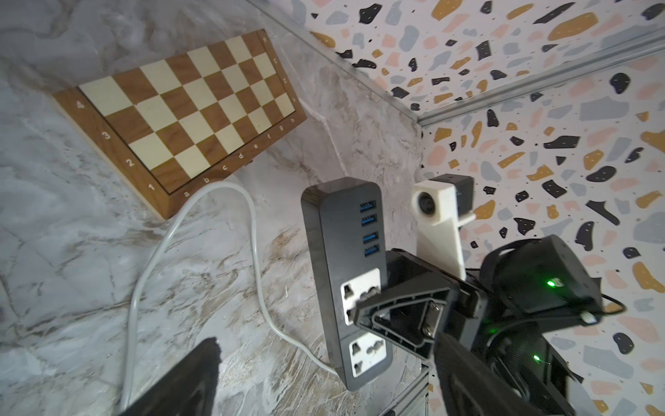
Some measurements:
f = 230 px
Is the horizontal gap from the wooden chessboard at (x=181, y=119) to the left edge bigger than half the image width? No.
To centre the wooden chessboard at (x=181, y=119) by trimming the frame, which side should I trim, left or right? Right.
